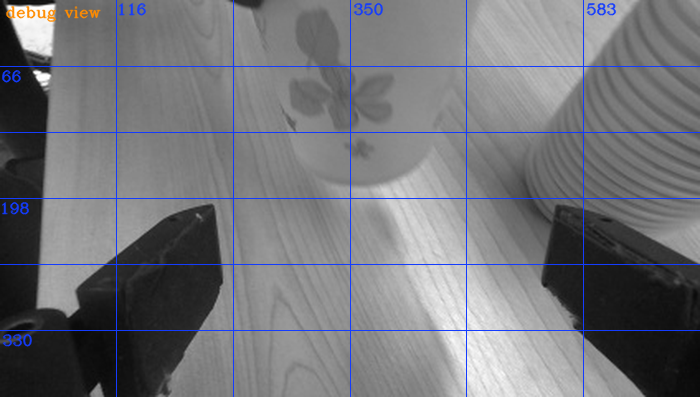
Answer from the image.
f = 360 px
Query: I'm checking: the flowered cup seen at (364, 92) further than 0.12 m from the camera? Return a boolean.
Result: False
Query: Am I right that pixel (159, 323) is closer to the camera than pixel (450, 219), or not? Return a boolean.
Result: True
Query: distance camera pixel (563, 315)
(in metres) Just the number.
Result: 0.150
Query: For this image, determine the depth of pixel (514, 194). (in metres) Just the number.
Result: 0.179
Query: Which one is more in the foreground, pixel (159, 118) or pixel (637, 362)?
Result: pixel (637, 362)
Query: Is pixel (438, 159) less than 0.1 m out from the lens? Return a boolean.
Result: False
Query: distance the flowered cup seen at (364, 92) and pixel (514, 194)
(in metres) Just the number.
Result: 0.120
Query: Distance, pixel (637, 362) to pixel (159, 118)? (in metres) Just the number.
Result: 0.228
